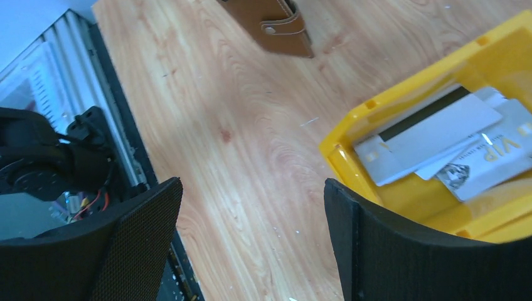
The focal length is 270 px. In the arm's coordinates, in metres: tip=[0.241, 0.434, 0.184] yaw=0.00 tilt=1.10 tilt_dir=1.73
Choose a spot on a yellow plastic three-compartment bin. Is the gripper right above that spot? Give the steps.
Yellow plastic three-compartment bin: pixel (492, 62)
Going straight down, the gripper lands at: (302, 195)
Error right in the image ≈ 0.168 m
Error up in the image ≈ 0.104 m
Image right, in the arm's axes = (cos(yaw), sin(yaw)) = (cos(0.00), sin(0.00)) = (1.000, 0.000)
Image up, in the arm's axes = (-sin(yaw), cos(yaw)) = (0.000, 1.000)
Move = error right × image right + error up × image up = 0.168 × (1.000, 0.000) + 0.104 × (0.000, 1.000) = (0.168, 0.104) m
Goal = tip + move = (0.241, 0.434) + (0.168, 0.104) = (0.409, 0.538) m
Distance to move = √(0.168² + 0.104²) = 0.198 m
Lined up (within 0.02 m)? 0.198 ≥ 0.02, so no
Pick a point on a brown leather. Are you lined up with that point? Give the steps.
Brown leather: pixel (274, 23)
Going straight down, the gripper lands at: (302, 195)
Error right in the image ≈ -0.004 m
Error up in the image ≈ 0.146 m
Image right, in the arm's axes = (cos(yaw), sin(yaw)) = (cos(0.00), sin(0.00)) = (1.000, 0.000)
Image up, in the arm's axes = (-sin(yaw), cos(yaw)) = (0.000, 1.000)
Move = error right × image right + error up × image up = -0.004 × (1.000, 0.000) + 0.146 × (0.000, 1.000) = (-0.004, 0.146) m
Goal = tip + move = (0.241, 0.434) + (-0.004, 0.146) = (0.237, 0.580) m
Distance to move = √((-0.004)² + 0.146²) = 0.146 m
Lined up (within 0.02 m)? 0.146 ≥ 0.02, so no
